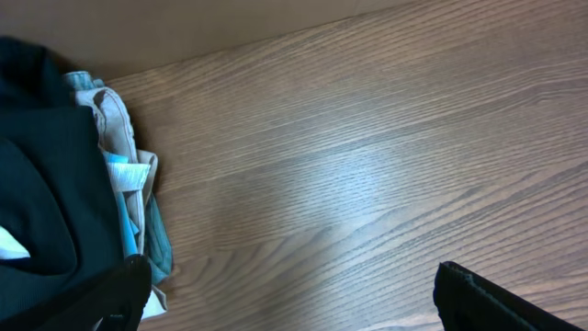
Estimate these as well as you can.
Measured against the claw, the black cloth @ (58, 203) lies left.
Counting only the direction the gripper points, the black cloth @ (58, 203) is ahead of the jaw tips by 10.6 centimetres.
